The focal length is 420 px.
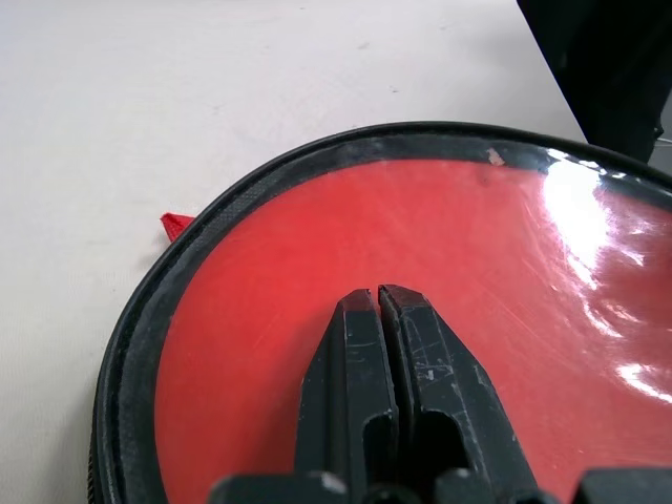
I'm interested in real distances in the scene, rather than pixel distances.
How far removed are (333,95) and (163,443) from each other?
0.196 meters

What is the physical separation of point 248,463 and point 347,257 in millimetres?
61

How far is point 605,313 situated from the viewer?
0.115 metres

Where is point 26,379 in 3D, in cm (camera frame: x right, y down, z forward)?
(-8.8, 3.5, 11.5)

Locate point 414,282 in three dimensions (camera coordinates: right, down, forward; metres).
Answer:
(0.023, 0.008, 0.119)

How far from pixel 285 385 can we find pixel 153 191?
11.3cm

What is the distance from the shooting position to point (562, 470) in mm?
90

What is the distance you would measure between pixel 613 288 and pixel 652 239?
2.5 centimetres

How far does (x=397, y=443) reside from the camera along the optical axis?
62 mm

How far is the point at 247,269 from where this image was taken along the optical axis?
0.391ft

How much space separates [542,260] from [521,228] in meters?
0.013

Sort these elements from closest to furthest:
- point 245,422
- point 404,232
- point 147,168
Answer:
point 245,422 < point 404,232 < point 147,168

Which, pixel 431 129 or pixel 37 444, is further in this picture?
pixel 431 129

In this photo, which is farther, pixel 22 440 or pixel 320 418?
pixel 22 440

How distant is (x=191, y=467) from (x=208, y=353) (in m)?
0.026

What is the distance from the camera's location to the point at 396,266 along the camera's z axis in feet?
0.402

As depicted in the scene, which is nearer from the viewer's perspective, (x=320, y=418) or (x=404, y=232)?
(x=320, y=418)

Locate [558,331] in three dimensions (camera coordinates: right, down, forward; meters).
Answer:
(0.061, 0.020, 0.110)

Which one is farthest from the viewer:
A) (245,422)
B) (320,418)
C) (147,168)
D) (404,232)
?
(147,168)

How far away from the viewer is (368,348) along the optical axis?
0.071 metres

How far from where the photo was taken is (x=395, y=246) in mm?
127

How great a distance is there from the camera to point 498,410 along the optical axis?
0.061 m

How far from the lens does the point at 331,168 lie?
0.478 ft
